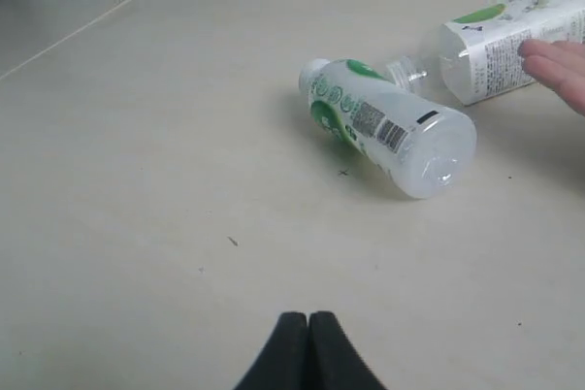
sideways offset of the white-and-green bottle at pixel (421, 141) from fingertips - 77 mm right
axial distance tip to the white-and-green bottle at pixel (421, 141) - 206 mm
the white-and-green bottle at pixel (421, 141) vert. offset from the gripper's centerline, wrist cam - 9 mm up
